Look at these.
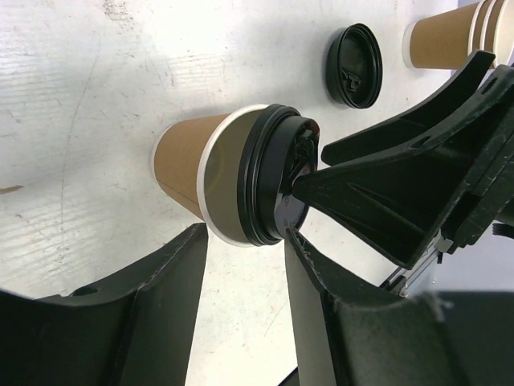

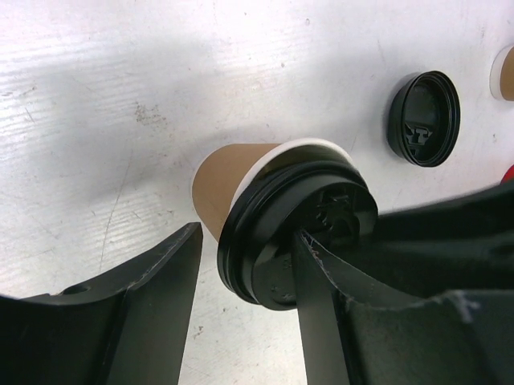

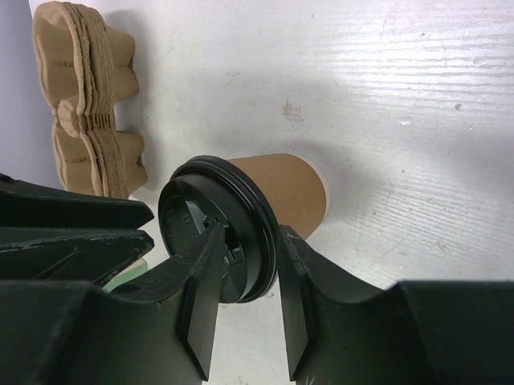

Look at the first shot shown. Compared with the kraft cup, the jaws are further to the left in the image.
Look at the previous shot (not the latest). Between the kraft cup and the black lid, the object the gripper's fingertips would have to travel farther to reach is the kraft cup.
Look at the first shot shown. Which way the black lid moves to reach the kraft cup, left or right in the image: right.
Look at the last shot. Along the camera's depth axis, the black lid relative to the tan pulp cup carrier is closer.
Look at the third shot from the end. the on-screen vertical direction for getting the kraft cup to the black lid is down
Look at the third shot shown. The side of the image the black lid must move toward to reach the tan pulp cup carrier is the left.
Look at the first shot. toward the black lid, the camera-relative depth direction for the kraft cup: closer
